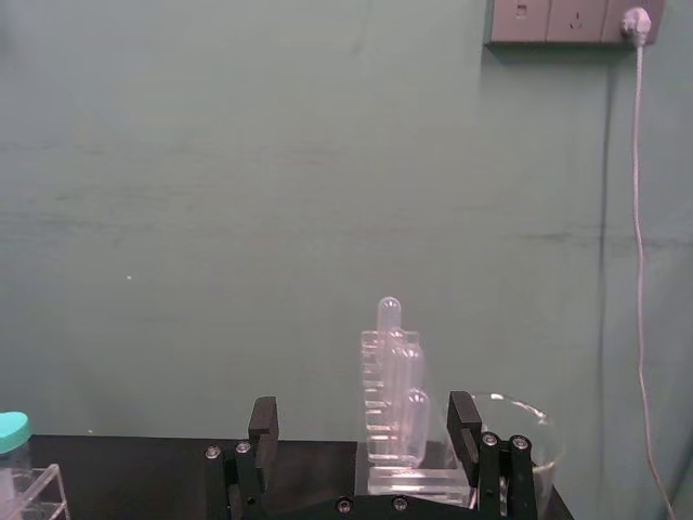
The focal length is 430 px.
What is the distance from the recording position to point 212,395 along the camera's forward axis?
0.889 meters

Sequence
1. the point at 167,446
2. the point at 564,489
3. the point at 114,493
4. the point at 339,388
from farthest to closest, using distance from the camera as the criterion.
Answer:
1. the point at 564,489
2. the point at 339,388
3. the point at 167,446
4. the point at 114,493

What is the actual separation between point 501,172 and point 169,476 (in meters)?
0.662

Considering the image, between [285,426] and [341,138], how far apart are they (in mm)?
613

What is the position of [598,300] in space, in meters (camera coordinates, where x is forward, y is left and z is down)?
(0.815, -0.488, 0.075)

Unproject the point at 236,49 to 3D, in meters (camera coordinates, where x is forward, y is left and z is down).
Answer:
(0.680, 0.174, -0.341)

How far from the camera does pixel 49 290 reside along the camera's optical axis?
2.654 ft

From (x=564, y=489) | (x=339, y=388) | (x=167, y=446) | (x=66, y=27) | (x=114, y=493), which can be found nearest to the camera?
(x=114, y=493)

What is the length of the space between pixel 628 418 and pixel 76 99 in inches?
49.09

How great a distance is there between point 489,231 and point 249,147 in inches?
17.71

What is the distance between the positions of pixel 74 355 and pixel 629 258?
1.094m

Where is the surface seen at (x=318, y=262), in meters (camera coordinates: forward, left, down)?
(0.795, 0.048, 0.002)

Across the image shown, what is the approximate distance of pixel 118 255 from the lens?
0.789 meters

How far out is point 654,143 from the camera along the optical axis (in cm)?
72.4

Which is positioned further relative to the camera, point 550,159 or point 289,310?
point 289,310

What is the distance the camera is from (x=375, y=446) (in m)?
0.221

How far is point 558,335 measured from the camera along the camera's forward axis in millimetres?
843

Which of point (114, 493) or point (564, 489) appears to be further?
point (564, 489)

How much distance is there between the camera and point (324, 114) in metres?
0.710

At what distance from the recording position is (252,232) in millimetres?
776

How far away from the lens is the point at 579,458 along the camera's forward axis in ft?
3.142

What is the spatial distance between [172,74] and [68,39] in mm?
169

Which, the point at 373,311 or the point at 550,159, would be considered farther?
the point at 373,311
